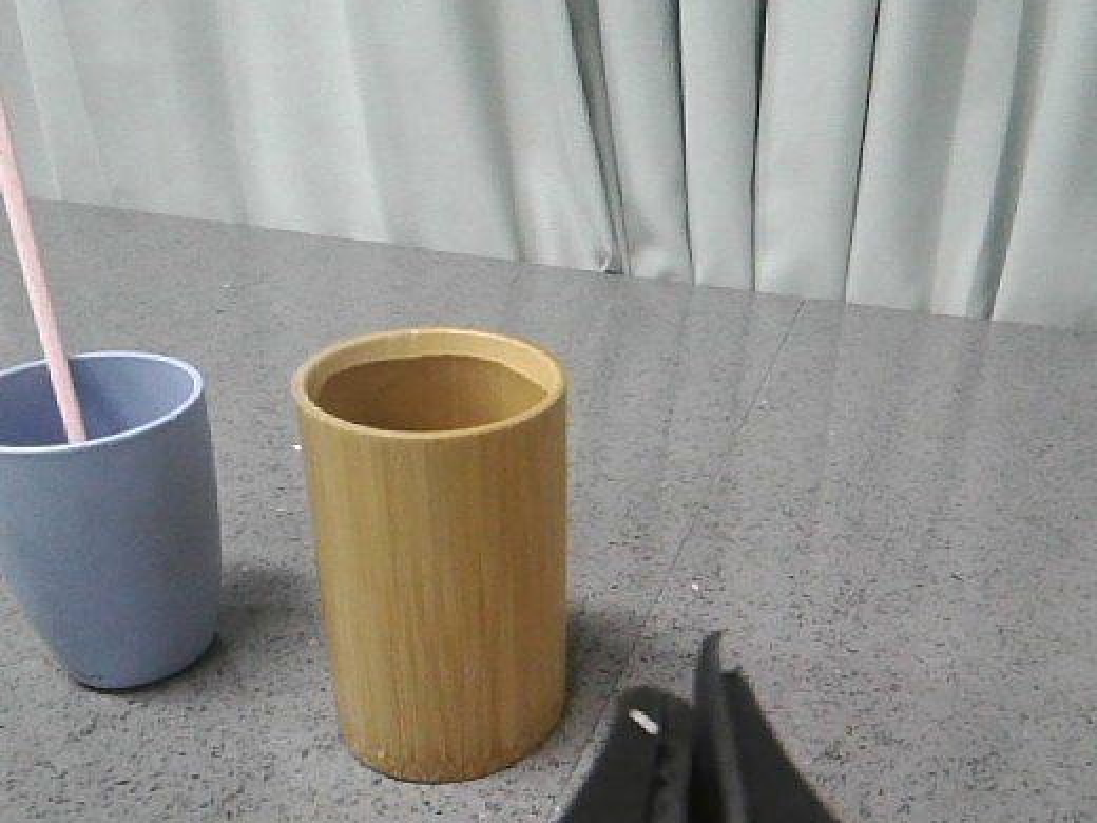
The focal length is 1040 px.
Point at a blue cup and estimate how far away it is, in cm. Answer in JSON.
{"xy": [110, 522], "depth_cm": 34.0}
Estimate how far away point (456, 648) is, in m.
0.32
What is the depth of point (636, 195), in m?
0.79
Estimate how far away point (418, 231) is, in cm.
86.4
